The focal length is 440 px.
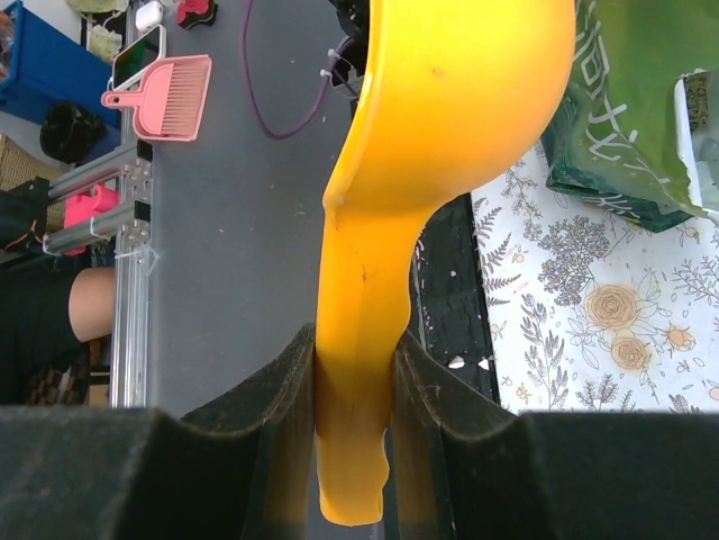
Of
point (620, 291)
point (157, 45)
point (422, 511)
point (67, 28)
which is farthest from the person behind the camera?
point (67, 28)

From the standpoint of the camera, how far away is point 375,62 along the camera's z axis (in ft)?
0.276

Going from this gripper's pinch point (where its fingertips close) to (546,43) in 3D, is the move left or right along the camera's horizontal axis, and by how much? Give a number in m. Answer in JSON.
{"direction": "right", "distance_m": 0.039}

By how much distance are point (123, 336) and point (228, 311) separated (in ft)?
0.726

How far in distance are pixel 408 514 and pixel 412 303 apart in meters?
0.407

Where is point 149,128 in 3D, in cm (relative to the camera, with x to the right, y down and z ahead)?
(-34.1, -23.7, 71.2)

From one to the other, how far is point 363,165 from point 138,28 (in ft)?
3.003

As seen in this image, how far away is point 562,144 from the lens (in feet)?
1.043

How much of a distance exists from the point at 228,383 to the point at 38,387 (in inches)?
22.91

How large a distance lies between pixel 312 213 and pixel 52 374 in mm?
729

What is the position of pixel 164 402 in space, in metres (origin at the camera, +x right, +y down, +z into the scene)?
(-0.280, 0.182, 0.629)

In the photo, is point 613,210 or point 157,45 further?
point 157,45

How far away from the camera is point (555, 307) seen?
41.0 cm

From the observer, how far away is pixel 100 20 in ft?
7.766

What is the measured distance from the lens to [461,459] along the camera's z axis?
0.157ft

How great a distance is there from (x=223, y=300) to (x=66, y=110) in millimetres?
1760

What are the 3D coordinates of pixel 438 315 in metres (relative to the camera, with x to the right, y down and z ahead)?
(0.083, 0.043, 0.464)

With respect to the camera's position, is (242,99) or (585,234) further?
(242,99)

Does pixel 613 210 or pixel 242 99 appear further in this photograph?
pixel 242 99

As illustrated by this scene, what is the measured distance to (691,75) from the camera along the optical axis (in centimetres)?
21.0

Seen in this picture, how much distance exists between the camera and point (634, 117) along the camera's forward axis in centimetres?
23.7

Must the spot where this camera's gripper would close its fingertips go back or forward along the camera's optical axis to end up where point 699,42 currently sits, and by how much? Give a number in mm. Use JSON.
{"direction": "forward", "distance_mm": 51}

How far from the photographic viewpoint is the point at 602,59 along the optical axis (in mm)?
245

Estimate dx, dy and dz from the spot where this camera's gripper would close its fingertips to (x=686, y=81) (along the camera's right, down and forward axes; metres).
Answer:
(0.160, -0.113, 0.063)

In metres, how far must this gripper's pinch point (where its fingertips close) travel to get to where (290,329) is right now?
0.409

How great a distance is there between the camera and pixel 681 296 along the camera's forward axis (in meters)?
0.367

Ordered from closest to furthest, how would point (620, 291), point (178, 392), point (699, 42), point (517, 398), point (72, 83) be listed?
point (699, 42), point (620, 291), point (517, 398), point (178, 392), point (72, 83)
